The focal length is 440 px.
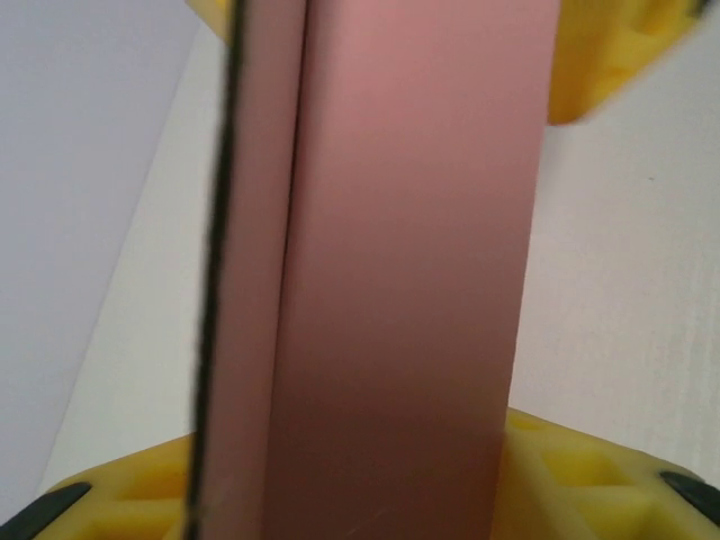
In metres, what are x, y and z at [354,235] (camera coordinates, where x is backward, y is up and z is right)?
(-0.071, 0.005, 0.000)

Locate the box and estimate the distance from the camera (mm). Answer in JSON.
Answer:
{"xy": [406, 259], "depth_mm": 72}

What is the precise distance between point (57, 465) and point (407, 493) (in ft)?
1.640

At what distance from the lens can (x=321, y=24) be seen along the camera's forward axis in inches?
2.66

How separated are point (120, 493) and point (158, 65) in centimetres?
58.6

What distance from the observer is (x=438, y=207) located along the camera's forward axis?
0.237 ft

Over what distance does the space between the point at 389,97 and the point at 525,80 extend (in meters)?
0.023

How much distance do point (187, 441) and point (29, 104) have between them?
1.693 feet

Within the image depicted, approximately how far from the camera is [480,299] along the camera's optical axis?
0.073 meters

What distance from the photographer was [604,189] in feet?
0.650

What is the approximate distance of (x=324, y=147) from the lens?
69 mm

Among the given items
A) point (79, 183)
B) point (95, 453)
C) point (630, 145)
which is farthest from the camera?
point (79, 183)

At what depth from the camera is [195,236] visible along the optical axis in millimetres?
395

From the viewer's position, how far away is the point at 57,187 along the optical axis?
1.550 ft

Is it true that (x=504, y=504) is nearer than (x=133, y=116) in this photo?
Yes

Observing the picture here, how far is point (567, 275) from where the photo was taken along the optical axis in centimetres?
19.8

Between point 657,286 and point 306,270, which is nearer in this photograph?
point 306,270

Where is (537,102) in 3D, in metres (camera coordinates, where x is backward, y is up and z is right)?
(-0.072, 0.027, 0.030)
